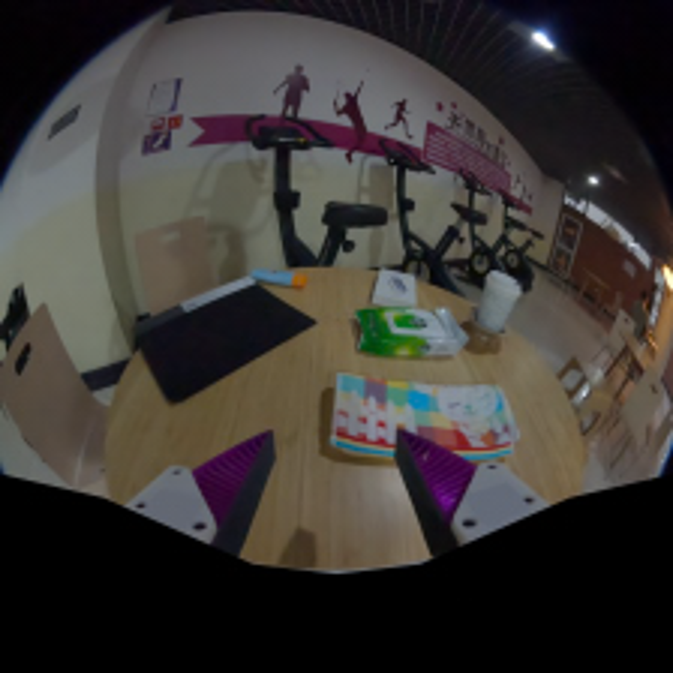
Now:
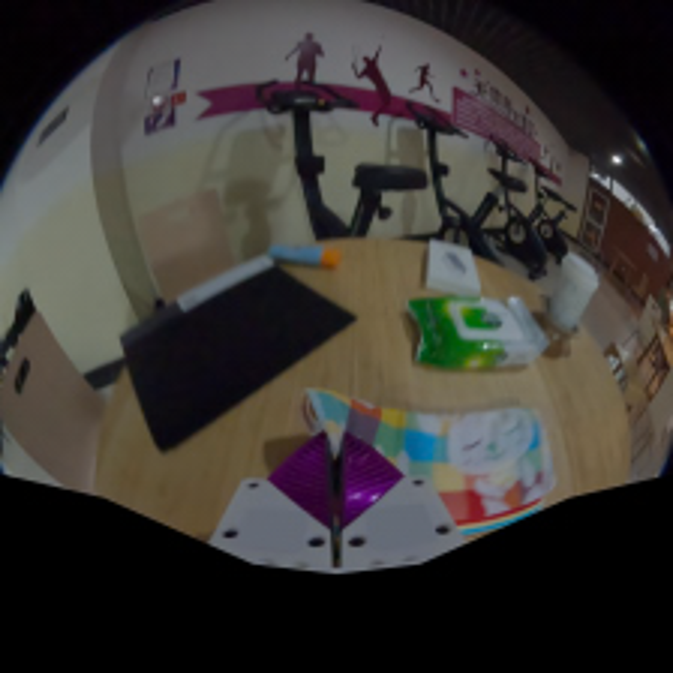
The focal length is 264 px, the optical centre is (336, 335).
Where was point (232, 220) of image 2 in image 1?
[213, 247]
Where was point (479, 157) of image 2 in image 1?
[447, 191]
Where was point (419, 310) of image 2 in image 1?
[362, 317]
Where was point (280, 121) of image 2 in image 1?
[263, 155]
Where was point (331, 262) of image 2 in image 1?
[300, 284]
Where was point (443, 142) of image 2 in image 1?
[411, 178]
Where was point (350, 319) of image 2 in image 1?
[311, 323]
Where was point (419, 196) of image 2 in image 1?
[385, 231]
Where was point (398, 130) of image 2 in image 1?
[370, 167]
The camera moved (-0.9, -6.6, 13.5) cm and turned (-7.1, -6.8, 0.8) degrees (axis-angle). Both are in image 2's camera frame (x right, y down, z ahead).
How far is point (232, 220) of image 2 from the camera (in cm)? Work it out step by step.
Match in image 1: (213, 247)
Lens distortion: too large to triangulate
Estimated depth ≈ 159.1 cm
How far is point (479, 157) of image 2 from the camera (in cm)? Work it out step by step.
Match in image 1: (447, 191)
Lens distortion: too large to triangulate
Estimated depth ≈ 214.8 cm
